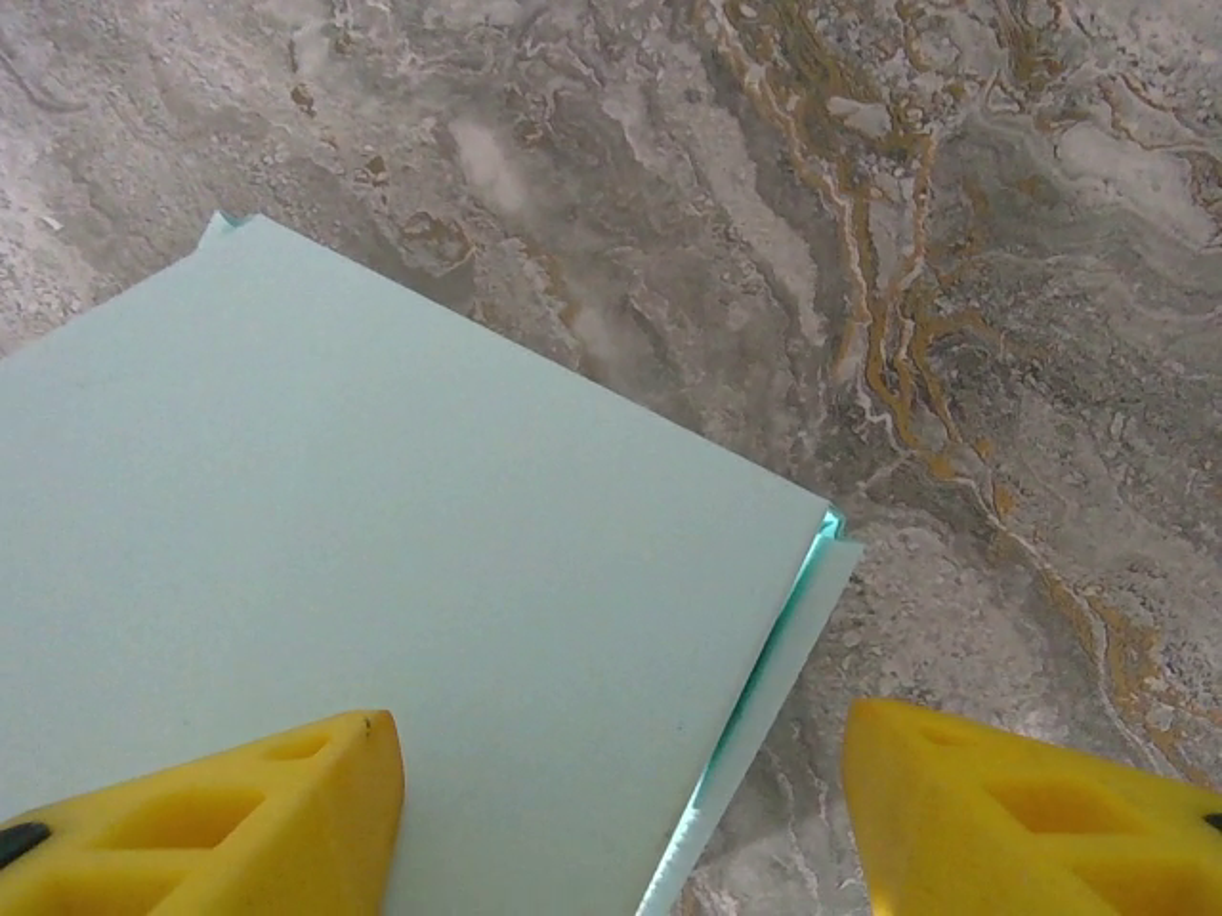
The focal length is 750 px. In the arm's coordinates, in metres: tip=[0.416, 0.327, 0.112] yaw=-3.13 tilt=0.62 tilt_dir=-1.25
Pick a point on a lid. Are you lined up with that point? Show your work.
Lid: at (384, 554)
Going straight down, the gripper lands at: (642, 719)
Offset right in the picture ≈ -0.042 m
Offset up in the picture ≈ 0.024 m
Picture right, in the arm's axes = (cos(yaw), sin(yaw)) = (cos(-3.13), sin(-3.13)) = (-1.000, -0.012)
Picture up, in the arm's axes = (-sin(yaw), cos(yaw)) = (0.012, -1.000)
Move = offset right × picture right + offset up × picture up = -0.042 × (-1.000, -0.012) + 0.024 × (0.012, -1.000) = (0.042, -0.023) m
New position = tip + move = (0.416, 0.327) + (0.042, -0.023) = (0.458, 0.304) m
Distance to move = √(0.042² + (-0.023)²) = 0.048 m
Lined up (within 0.02 m)? 0.048 ≥ 0.02, so no
